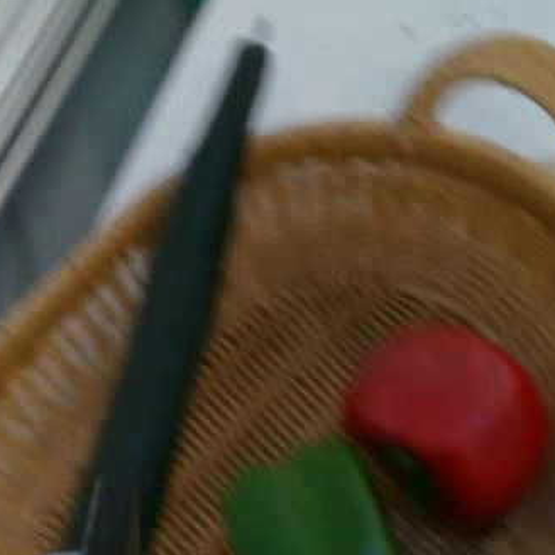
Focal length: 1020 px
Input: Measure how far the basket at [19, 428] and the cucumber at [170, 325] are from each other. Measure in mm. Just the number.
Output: 96
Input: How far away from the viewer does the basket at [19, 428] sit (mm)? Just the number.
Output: 510
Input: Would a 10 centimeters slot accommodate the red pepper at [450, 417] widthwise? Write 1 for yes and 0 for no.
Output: 1
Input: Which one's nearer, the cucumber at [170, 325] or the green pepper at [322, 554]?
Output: green pepper
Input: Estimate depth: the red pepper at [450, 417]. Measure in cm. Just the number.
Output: 42.0
